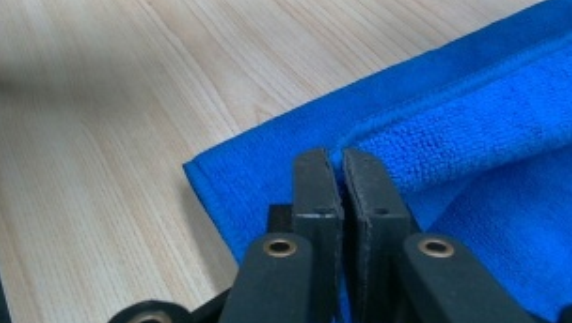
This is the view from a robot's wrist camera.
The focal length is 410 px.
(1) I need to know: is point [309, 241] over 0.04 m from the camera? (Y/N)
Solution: Y
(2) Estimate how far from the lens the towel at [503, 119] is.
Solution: 0.130 m
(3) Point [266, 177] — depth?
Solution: 0.181 m
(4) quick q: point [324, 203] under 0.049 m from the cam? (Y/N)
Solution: N
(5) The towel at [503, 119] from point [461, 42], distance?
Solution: 0.114 m
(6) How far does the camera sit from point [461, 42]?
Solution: 0.227 m
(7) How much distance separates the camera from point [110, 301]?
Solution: 0.159 m
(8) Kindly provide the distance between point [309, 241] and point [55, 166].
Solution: 0.166 m
